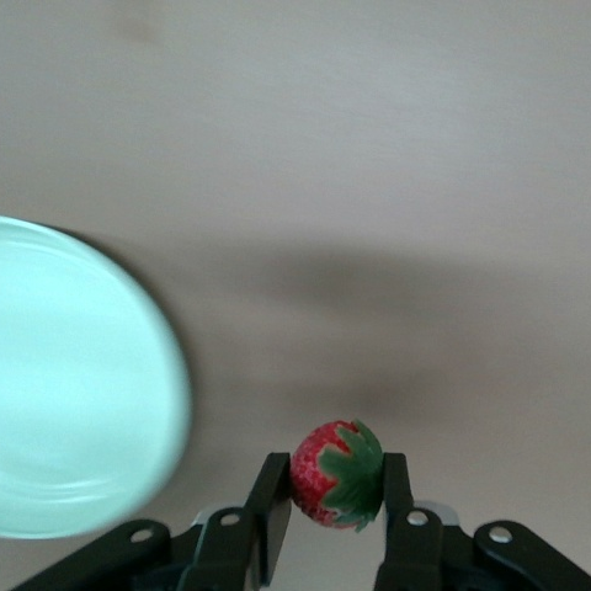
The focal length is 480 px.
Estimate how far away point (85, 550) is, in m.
0.10
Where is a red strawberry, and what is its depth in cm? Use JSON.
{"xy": [337, 462], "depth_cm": 13.9}
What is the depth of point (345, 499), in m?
0.14
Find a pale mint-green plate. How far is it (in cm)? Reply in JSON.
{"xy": [78, 374], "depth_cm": 29.2}
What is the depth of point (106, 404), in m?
0.29
